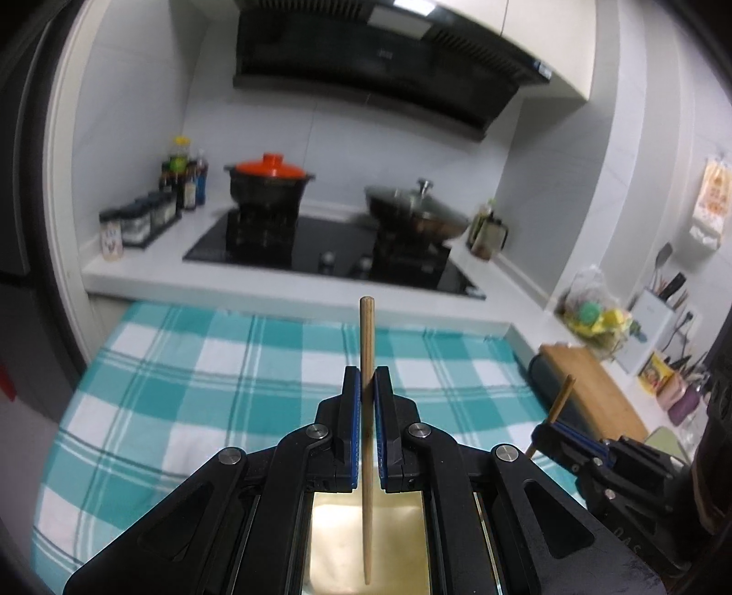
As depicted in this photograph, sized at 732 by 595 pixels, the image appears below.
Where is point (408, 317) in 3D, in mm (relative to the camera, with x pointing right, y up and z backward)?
(91, -30, -567)

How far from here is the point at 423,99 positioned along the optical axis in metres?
0.718

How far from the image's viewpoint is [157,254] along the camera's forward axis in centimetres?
51.0

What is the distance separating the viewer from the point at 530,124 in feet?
2.586

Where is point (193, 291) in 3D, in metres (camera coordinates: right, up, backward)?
(-0.317, 0.021, -0.460)

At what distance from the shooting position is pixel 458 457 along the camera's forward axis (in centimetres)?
6.8

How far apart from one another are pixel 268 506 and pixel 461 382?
0.500 metres

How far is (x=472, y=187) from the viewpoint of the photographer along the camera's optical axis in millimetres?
1009

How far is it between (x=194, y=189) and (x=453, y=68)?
2.936 feet

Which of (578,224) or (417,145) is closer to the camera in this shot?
(578,224)

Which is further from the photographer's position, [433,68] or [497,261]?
[497,261]

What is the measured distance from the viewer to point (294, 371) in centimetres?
42.6

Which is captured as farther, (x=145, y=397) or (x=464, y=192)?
(x=464, y=192)

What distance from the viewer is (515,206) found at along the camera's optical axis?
36.05 inches

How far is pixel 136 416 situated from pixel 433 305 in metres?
0.589

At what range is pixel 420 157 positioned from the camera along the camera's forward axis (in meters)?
0.927

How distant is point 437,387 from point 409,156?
0.817 metres

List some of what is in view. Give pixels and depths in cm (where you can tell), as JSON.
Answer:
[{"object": "orange-lidded pot", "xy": [270, 181], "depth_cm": 59.0}, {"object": "teal checked tablecloth", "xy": [206, 379], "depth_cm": 36.2}, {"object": "wooden chopstick", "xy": [367, 348]}, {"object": "cream container", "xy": [400, 542], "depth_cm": 23.3}, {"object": "lidded wok", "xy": [417, 213], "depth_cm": 62.9}]
